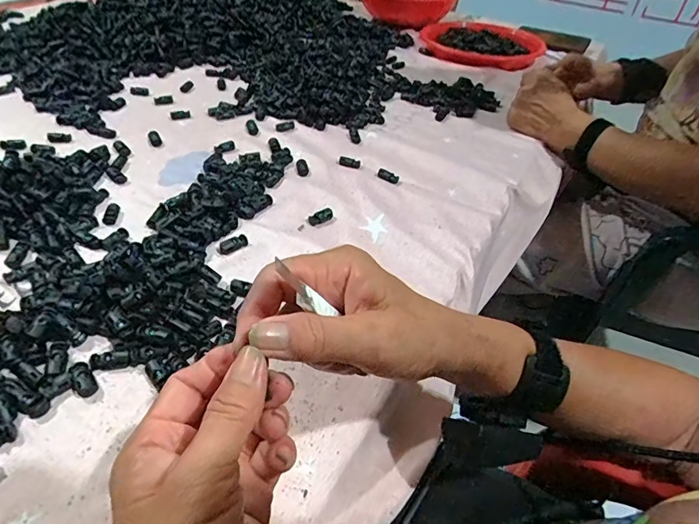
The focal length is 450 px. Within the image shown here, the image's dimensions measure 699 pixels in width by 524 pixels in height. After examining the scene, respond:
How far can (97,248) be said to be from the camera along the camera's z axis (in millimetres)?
430

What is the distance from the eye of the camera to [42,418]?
309 millimetres

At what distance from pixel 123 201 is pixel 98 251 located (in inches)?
3.30

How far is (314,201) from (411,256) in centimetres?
13.2

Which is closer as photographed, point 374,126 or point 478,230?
point 478,230

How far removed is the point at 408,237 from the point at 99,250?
0.303 m

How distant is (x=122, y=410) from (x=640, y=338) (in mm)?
686

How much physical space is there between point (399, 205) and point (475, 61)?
1.499ft

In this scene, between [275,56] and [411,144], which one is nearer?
[411,144]

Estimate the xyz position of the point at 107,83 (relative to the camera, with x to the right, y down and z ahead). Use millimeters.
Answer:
(-367, -271, 681)

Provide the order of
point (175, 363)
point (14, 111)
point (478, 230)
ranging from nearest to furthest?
point (175, 363) → point (478, 230) → point (14, 111)

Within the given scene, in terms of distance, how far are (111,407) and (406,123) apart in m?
0.529

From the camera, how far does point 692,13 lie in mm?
1677

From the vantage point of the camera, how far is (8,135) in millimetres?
563

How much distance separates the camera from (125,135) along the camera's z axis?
58.6 centimetres

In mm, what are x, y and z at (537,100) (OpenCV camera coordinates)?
(263, -226, 629)

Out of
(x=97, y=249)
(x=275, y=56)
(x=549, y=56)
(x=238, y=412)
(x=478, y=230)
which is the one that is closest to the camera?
(x=238, y=412)

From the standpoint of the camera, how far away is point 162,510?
0.519 ft

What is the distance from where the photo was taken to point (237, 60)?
0.780 m

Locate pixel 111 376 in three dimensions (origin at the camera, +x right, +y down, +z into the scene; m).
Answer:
(-0.178, 0.085, 0.335)

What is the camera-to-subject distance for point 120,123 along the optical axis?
60.7 cm

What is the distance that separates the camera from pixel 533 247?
638mm
